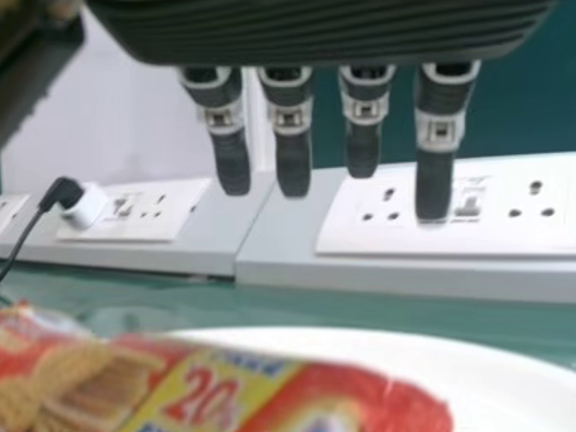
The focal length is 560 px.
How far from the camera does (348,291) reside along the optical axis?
1.344 ft

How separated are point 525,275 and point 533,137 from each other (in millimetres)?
152

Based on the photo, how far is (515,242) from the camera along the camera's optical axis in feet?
1.127

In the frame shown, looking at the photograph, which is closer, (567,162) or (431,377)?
(431,377)

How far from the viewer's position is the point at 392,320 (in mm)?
334

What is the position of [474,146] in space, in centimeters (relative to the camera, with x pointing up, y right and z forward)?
(6.0, 15.8, 46.2)

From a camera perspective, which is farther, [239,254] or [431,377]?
[239,254]

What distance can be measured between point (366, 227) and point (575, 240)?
6.05 inches

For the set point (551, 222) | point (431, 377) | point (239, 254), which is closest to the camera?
point (431, 377)

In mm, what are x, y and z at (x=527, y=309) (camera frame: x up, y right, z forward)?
(-57, 144, 321)

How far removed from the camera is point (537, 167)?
1.246ft

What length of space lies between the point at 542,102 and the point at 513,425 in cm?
33.7

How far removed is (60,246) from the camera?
2.039 ft

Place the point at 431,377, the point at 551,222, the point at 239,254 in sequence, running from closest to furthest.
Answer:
the point at 431,377 → the point at 551,222 → the point at 239,254

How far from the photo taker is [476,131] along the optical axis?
0.458 m

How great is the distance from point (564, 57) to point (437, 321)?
0.796 ft

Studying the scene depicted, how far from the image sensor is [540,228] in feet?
1.118

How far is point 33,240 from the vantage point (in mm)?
659

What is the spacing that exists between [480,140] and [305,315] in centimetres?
22.1

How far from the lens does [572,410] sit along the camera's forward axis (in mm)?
149

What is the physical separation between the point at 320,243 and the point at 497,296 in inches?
5.59

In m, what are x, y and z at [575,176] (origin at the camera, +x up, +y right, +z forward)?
(0.027, 0.196, 0.356)
